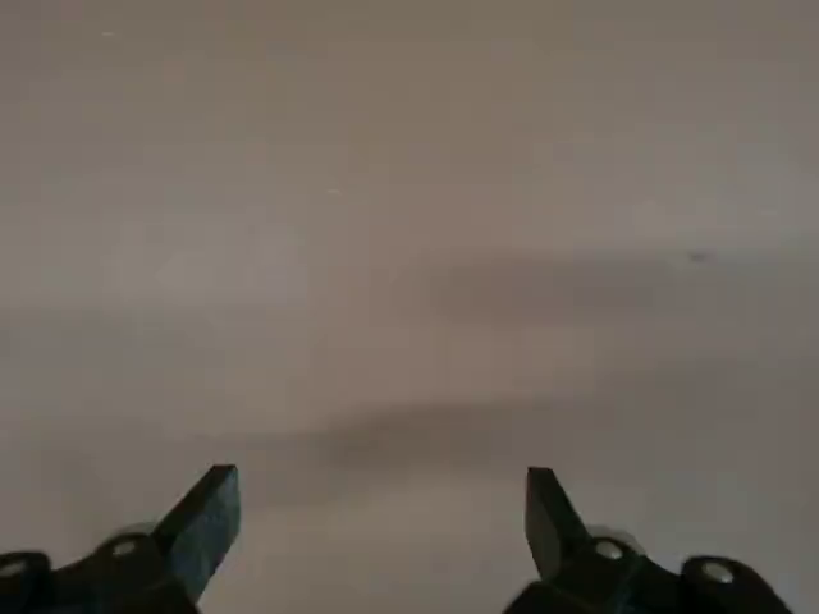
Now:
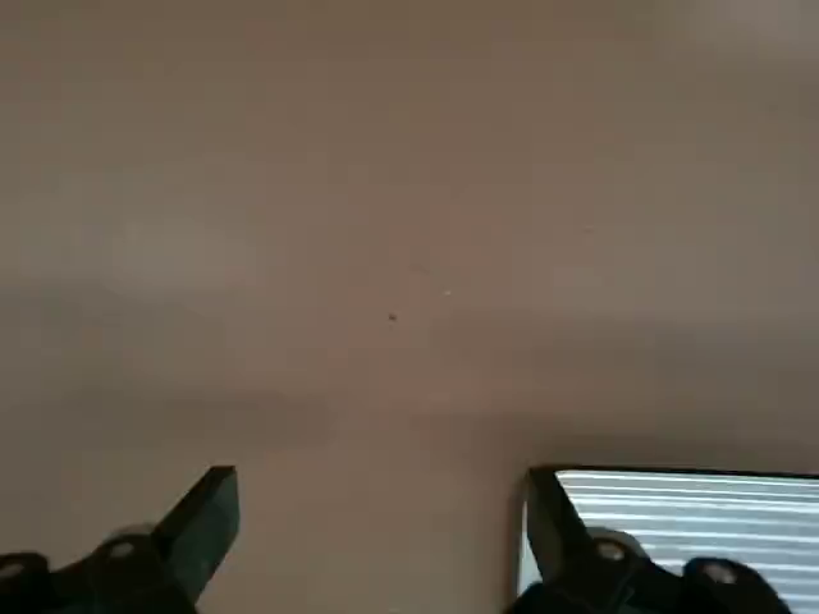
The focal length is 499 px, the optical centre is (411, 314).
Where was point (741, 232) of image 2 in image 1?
out of view
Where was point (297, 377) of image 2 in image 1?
[578, 355]
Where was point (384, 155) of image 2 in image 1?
[658, 30]
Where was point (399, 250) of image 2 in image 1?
[695, 159]
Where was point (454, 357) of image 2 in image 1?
[786, 295]
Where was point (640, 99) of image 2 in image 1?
out of view
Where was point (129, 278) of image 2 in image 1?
[333, 255]
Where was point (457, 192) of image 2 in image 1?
[766, 65]
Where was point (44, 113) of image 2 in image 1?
[185, 48]
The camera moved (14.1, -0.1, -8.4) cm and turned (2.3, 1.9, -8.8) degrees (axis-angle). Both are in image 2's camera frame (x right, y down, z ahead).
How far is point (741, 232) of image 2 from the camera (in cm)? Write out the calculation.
Match in image 1: out of view, so can't triangulate
Depth by eye ≈ 32.4 cm
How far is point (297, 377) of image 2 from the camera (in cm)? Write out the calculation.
Match in image 1: (578, 355)
Lens distortion: small
With the camera's turn undone = (578, 355) rotated by (-2.3, -1.9, 8.8) degrees = (551, 398)
Shift in x = 551 − 297 = 254 px
Pixels from centre = 551 − 411 = 140 px
Depth = (focal length × move right − pixels from centre × move ahead) ÷ shift = (499 × 14.1 − 140 × (-8.4)) ÷ 254 = (7035.9 − (-1176)) ÷ 254 = 8211.9 ÷ 254 = 32.3 cm
